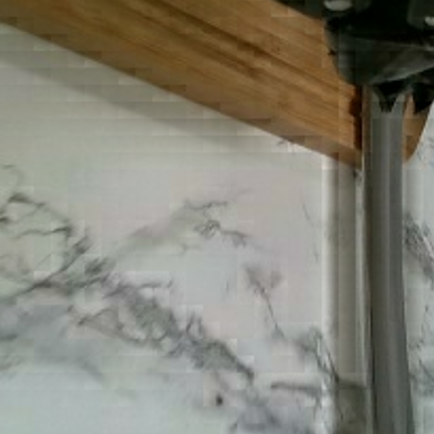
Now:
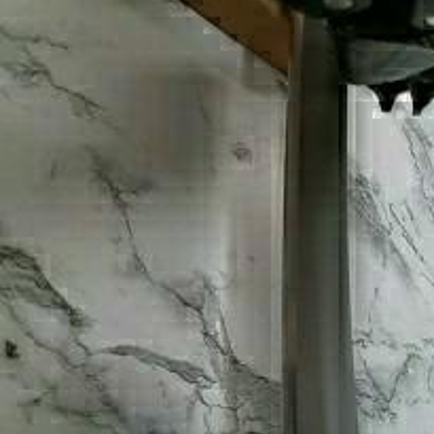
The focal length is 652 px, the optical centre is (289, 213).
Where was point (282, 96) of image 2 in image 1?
[357, 184]
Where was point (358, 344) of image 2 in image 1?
[415, 348]
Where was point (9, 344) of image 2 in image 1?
[218, 396]
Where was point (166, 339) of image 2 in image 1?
[298, 374]
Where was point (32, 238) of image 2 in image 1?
[222, 331]
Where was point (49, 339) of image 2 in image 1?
[238, 389]
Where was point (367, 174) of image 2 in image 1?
[419, 222]
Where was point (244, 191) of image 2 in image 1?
[337, 264]
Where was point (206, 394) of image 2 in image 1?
[323, 402]
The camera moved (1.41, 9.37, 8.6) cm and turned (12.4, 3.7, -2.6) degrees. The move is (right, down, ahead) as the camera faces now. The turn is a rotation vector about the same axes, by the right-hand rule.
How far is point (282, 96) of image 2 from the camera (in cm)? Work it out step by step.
Match in image 1: (357, 184)
Lens distortion: small
Corrected for the turn = (357, 184) rotated by (-12.4, -3.7, 2.6) degrees = (313, 328)
Shift in y = 328 - 96 = 232 px
Pixels from centre = 328 - 213 = 115 px
Depth = (focal length * move down - pixels from centre * move ahead) / shift = (652 * 9.37 - 115 * 8.6) / 232 = (6109.24 - 989) / 232 = 5120.24 / 232 = 22.1 cm
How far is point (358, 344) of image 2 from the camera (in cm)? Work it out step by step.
Match in image 1: (415, 348)
Lens distortion: small
Corrected for the turn = (415, 348) rotated by (-12.4, -3.7, 2.6) degrees = (369, 507)
Shift in y = 507 - 344 = 163 px
Pixels from centre = 507 - 213 = 294 px
Depth = (focal length * move down - pixels from centre * move ahead) / shift = (652 * 9.37 - 294 * 8.6) / 163 = (6109.24 - 2528.4) / 163 = 3580.84 / 163 = 22.0 cm
